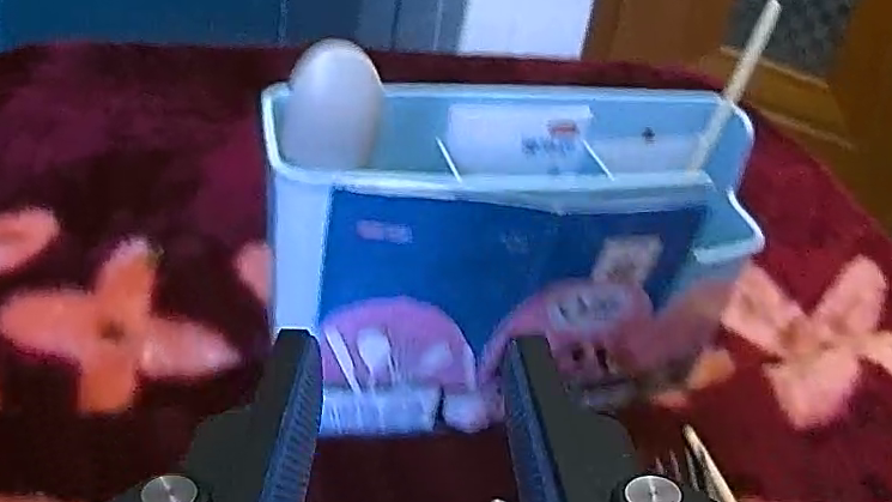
Prompt: how wide the spoon at pixel [332, 102] is, in mm?
Response: 26

Prompt: Say the depth of the utensil holder at pixel [507, 228]. Measure in mm.
Response: 214

Prompt: Give me the depth of the spoon at pixel [332, 102]. Measure in mm.
Response: 198

Prompt: What's the straight distance from the spoon at pixel [332, 102] over to the utensil holder at pixel [507, 228], in mm?
Response: 62

